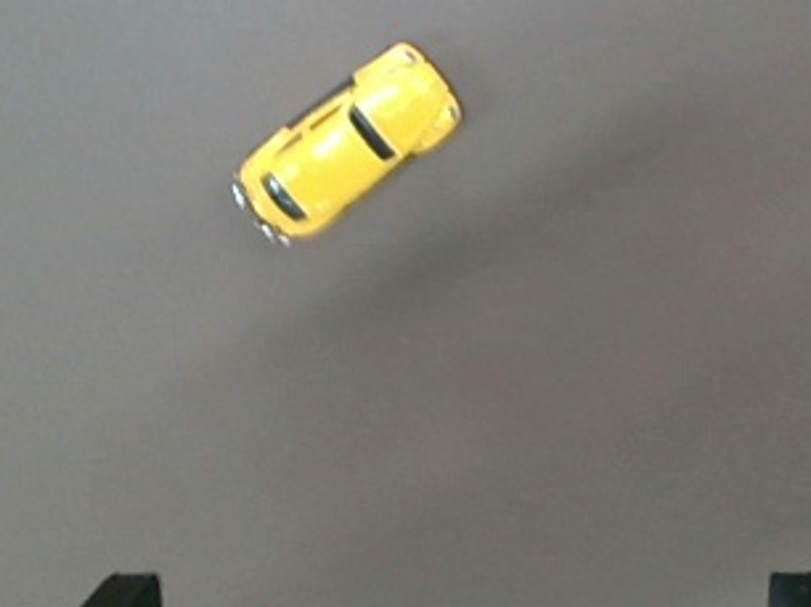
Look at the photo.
Q: Quick check: the car wider than 7 cm?
A: no
Q: So how far away from us is the car in this picture, in cm? Just the number.
A: 45.6
Q: how long the car in real life
Report lengths in cm. Just the number.
A: 11.0
